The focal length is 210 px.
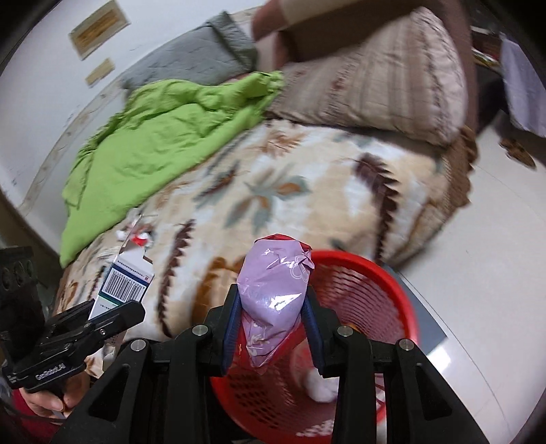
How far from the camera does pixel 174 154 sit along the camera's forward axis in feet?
2.237

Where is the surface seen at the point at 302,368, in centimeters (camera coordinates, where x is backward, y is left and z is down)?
(-26.2, -4.9, 19.6)

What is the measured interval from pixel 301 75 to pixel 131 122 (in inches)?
31.17

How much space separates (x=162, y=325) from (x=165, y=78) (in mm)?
989

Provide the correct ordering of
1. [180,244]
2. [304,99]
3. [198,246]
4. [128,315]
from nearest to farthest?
[128,315], [198,246], [180,244], [304,99]

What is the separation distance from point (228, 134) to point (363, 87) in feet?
1.559

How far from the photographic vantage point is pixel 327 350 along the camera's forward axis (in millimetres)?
70

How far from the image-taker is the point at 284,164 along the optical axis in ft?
1.328

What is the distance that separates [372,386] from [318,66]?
748 mm

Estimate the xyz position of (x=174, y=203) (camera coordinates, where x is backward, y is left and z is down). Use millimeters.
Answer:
(-492, 244, -84)

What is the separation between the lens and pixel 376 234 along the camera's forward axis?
0.910ft

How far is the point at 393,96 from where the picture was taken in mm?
252

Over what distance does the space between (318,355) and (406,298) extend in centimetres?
13.9

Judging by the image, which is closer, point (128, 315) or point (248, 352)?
point (248, 352)

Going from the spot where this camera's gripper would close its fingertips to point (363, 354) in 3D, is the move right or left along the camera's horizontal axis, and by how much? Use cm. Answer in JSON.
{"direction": "right", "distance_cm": 3.5}

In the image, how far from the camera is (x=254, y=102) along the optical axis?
0.630 metres

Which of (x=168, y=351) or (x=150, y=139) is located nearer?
(x=168, y=351)

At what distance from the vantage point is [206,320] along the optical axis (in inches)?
3.48

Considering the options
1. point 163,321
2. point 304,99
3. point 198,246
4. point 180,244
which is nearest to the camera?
point 163,321

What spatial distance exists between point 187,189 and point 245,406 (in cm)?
51.9

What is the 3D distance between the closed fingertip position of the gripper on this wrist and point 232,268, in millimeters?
168

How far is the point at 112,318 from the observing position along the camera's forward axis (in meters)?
0.112

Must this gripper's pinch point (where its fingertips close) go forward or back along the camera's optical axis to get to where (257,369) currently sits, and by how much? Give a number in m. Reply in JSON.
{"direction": "back", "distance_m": 0.029}

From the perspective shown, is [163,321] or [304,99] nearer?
[163,321]

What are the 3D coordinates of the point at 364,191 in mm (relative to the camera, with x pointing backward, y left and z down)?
(-278, -138, -64)

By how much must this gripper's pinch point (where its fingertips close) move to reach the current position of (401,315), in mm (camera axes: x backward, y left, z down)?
(-25, -120, 37)

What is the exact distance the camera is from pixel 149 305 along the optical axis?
30.5 centimetres
